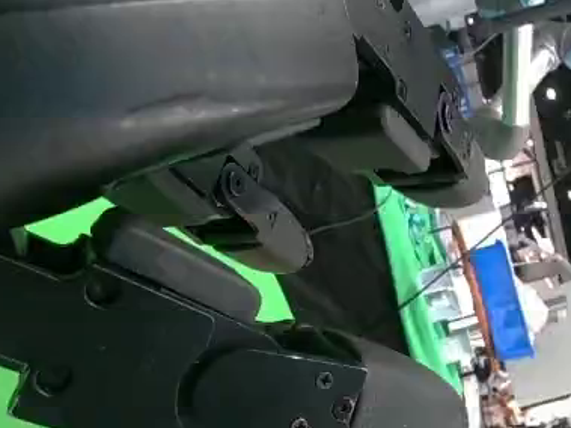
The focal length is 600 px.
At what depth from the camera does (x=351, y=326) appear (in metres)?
1.060

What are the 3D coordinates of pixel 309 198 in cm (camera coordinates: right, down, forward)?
(4.3, -2.5, 101.1)

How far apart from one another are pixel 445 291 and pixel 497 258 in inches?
6.50

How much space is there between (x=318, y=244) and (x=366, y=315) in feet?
0.513

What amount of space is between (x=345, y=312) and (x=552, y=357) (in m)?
0.700

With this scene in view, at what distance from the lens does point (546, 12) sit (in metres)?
0.849

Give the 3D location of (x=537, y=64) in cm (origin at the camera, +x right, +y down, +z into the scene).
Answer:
(73.9, -44.5, 169.9)

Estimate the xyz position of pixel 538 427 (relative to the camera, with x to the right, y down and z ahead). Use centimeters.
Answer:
(231.1, 196.3, 504.8)

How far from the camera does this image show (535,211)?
20.127 feet

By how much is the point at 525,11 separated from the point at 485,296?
0.544m

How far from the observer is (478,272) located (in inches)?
45.41

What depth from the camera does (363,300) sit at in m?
1.040

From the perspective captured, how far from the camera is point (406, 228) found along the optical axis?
3.447 feet

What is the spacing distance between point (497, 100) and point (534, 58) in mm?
217

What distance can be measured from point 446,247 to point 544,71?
681mm

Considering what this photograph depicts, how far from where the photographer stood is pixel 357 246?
101.4 cm

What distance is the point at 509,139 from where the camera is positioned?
1586 mm

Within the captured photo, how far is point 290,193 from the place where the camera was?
1.017 meters
